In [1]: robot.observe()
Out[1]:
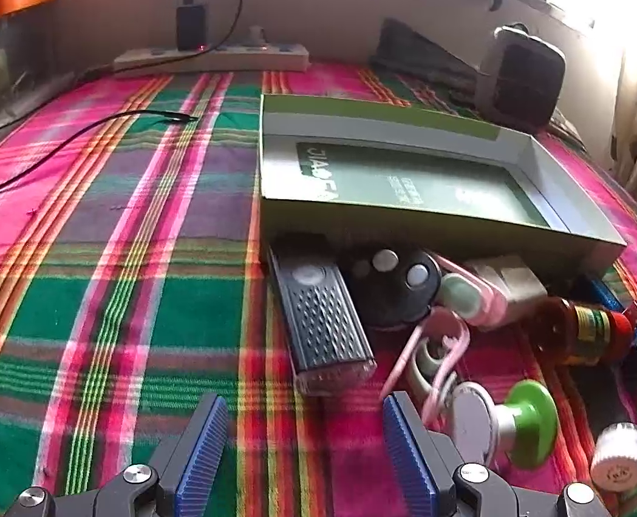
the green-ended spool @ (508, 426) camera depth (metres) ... 0.100
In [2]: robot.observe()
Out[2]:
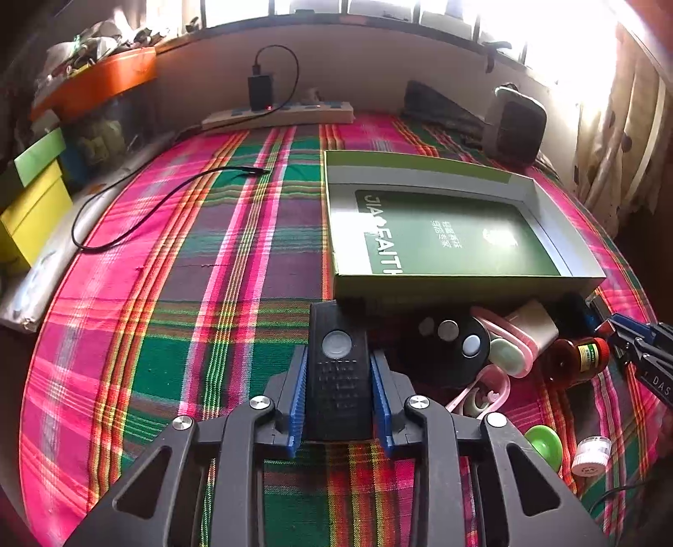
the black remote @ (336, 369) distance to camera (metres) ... 0.102
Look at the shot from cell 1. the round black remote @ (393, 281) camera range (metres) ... 0.152
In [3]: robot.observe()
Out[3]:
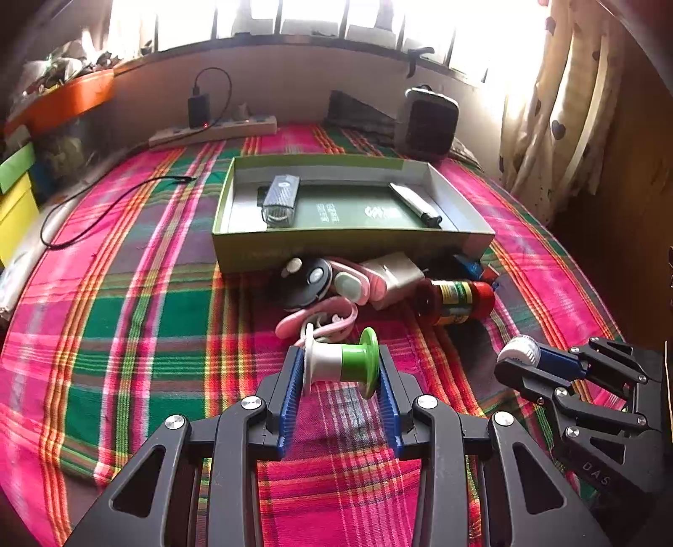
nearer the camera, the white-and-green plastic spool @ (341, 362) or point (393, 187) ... white-and-green plastic spool @ (341, 362)
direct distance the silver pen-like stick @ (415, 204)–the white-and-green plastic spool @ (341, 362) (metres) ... 0.217
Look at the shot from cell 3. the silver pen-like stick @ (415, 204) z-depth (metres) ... 0.261
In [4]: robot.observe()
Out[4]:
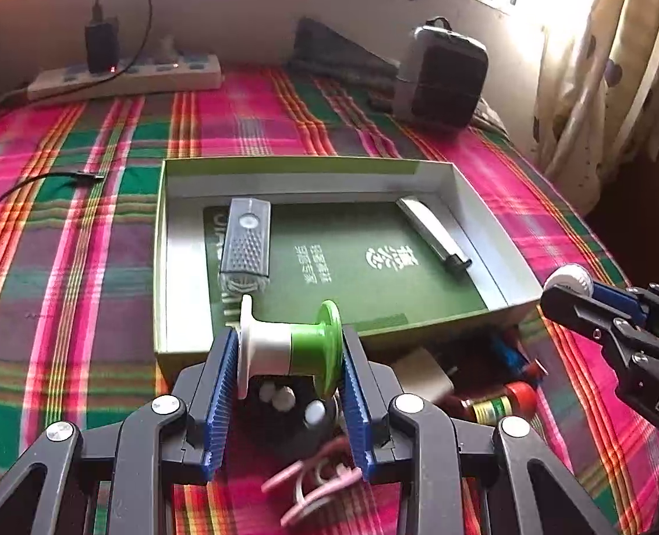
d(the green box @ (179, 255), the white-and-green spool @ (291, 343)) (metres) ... 0.138
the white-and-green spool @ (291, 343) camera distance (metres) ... 0.101
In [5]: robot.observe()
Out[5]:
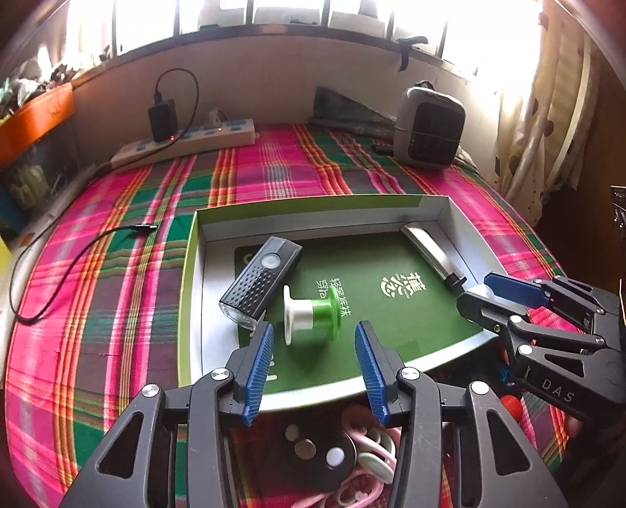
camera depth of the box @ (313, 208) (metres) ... 0.193
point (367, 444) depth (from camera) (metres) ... 0.087
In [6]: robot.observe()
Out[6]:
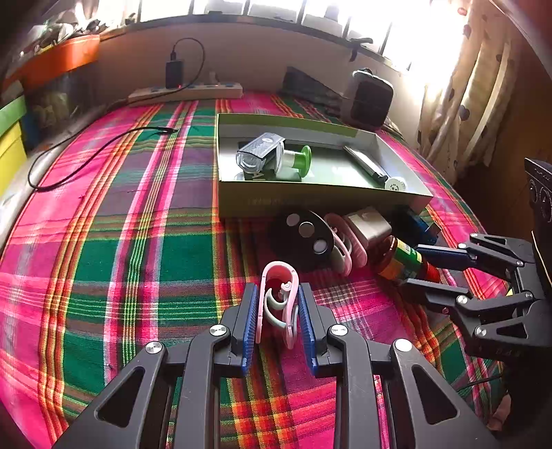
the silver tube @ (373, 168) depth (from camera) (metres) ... 0.250
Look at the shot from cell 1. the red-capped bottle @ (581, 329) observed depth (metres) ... 0.135
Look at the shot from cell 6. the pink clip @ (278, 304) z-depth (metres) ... 0.113
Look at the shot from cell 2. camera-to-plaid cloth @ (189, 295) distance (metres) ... 0.148
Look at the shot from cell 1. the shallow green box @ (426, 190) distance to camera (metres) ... 0.247
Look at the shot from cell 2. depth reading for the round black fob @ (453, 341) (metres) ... 0.114
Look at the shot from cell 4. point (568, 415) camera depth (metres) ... 0.197
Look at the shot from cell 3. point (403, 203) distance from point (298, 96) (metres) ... 0.397
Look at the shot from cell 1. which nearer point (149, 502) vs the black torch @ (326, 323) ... point (149, 502)
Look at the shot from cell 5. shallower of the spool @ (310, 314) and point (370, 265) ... spool @ (310, 314)
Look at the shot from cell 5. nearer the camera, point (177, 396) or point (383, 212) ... point (177, 396)
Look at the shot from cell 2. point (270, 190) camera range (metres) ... 0.219
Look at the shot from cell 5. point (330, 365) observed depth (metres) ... 0.137
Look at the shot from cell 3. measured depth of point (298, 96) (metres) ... 0.453
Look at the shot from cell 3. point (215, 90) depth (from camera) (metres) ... 0.389
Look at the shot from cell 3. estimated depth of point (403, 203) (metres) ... 0.278
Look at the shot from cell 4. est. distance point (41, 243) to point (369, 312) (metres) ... 0.226
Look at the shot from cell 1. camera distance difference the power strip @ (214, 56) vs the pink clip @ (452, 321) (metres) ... 0.271
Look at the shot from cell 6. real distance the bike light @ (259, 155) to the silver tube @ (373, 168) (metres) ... 0.158
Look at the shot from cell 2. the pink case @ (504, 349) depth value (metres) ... 0.103
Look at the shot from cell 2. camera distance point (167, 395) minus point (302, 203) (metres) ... -0.101
